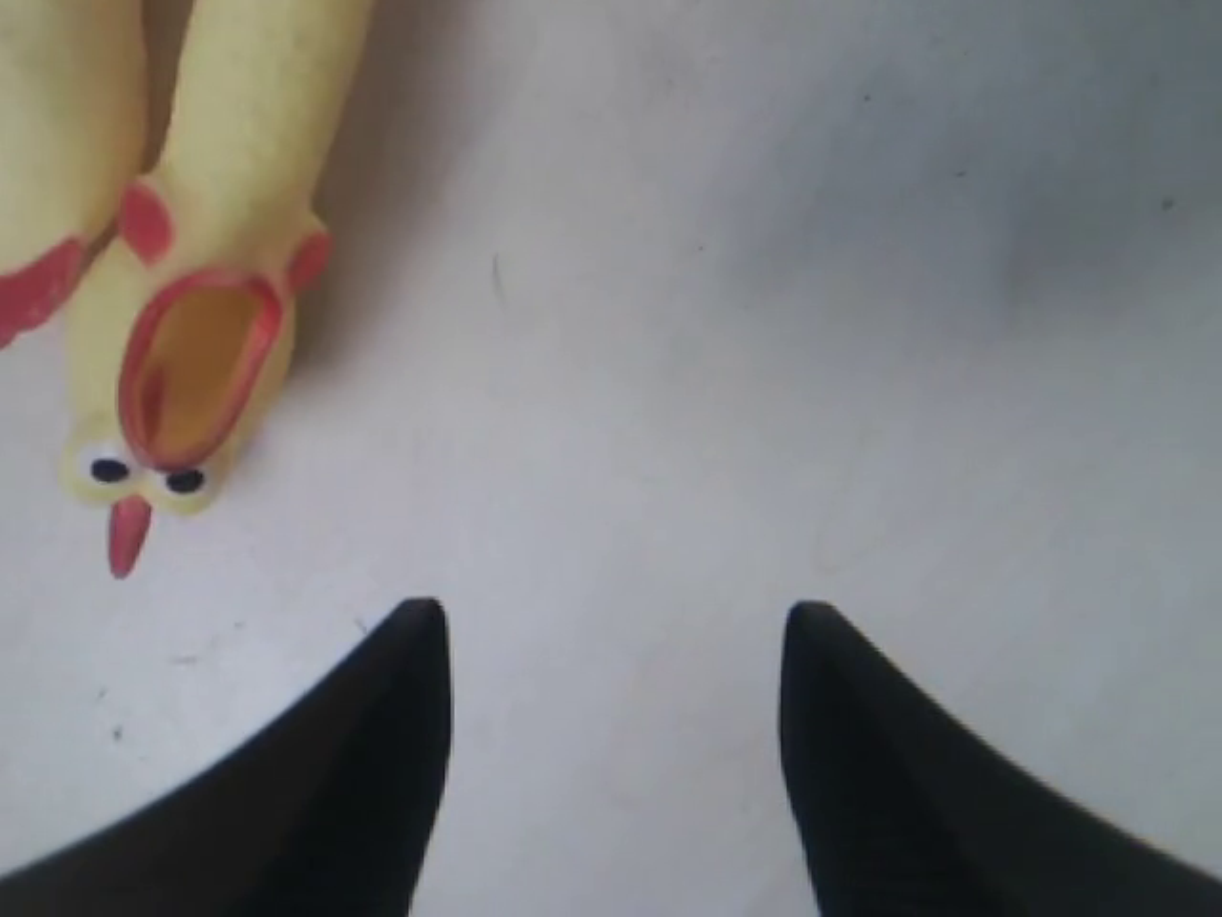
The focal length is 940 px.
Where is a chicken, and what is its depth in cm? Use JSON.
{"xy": [184, 310], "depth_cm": 14.9}
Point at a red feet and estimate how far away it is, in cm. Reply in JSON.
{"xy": [35, 287], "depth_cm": 16.7}
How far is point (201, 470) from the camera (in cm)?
16.0
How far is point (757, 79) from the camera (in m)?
0.18
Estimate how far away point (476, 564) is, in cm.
20.2
